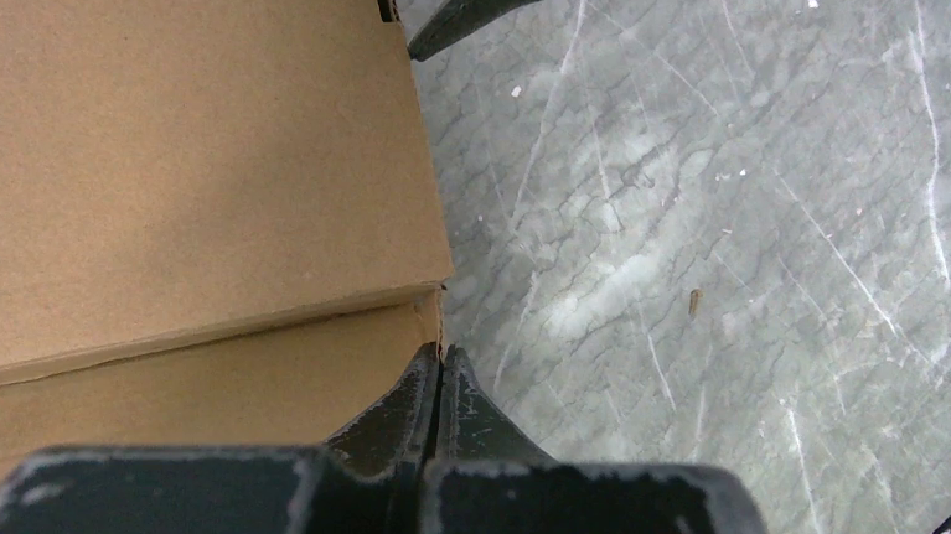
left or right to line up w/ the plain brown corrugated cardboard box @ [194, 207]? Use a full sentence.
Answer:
To reach the plain brown corrugated cardboard box, the hand has to go left.
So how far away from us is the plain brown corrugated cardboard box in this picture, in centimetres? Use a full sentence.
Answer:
From the viewpoint of this photo, the plain brown corrugated cardboard box is 11.2 cm away.
